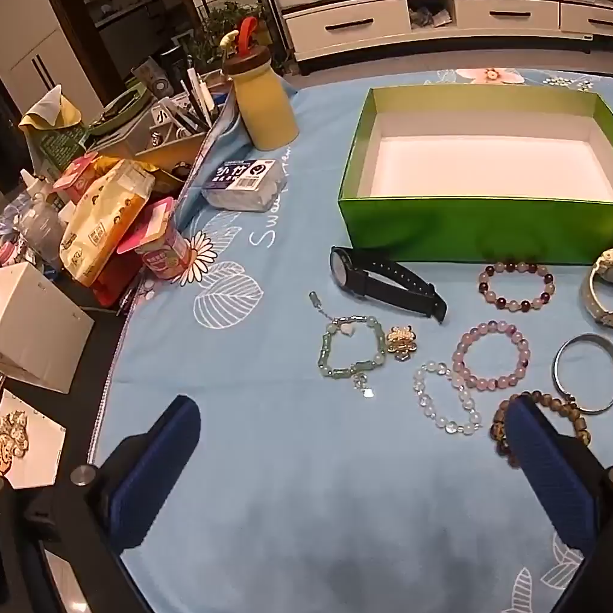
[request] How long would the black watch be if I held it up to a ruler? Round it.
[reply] Around 10 centimetres
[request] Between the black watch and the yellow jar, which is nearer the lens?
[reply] The black watch
